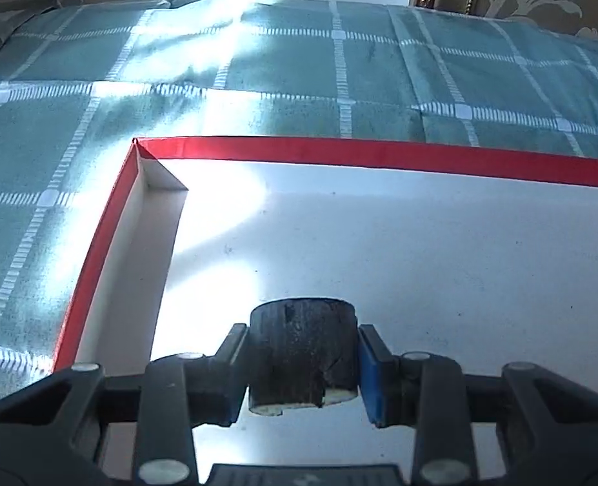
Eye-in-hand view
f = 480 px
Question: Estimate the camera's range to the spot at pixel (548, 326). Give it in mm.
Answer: Approximately 219 millimeters.

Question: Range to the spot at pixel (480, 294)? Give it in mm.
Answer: Roughly 228 millimeters.

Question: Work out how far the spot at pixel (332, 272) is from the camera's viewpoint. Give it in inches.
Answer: The camera is 9.2 inches from the spot at pixel (332, 272).

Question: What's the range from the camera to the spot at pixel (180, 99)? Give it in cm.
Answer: I'd estimate 31.8 centimeters.

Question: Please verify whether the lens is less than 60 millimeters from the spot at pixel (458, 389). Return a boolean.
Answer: false

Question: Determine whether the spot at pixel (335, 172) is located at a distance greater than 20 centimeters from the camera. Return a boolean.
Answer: true

